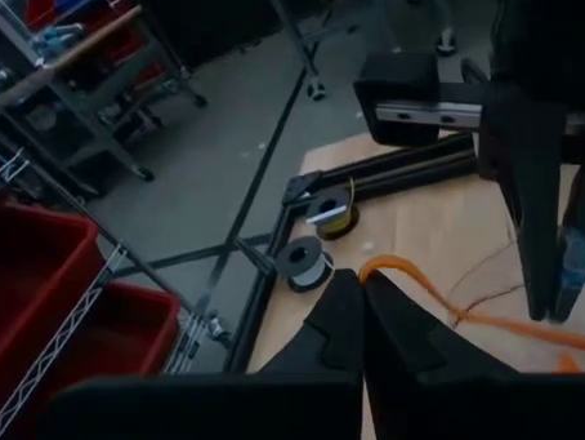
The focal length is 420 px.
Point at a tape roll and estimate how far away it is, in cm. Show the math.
Pixel: (303, 261)
Edge pixels: (286, 278), (323, 251)
Apparent size = sqrt((323 - 286)^2 + (278 - 251)^2) = 46 px
Actual size ≈ 5.5 cm
Depth = focal length * actual size / apparent size = 420 * 5.5 / 46 = 50.2 cm
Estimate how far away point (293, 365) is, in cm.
6.0
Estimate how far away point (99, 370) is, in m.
1.226
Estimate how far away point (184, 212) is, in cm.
254.7
